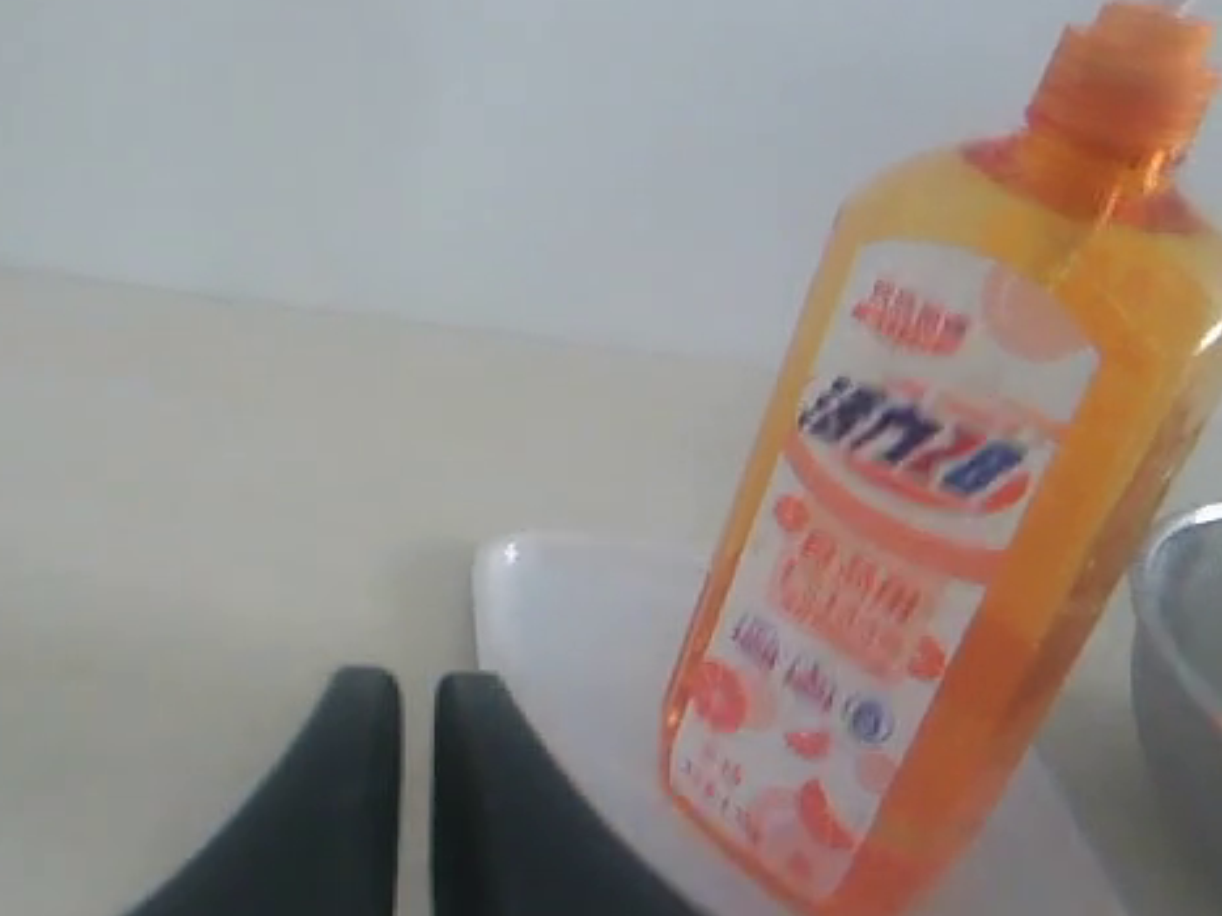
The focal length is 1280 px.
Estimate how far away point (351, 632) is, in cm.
46.4
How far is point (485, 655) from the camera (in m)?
0.459
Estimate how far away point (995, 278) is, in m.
0.296
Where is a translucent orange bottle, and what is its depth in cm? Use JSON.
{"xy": [1027, 328], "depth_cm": 29.3}
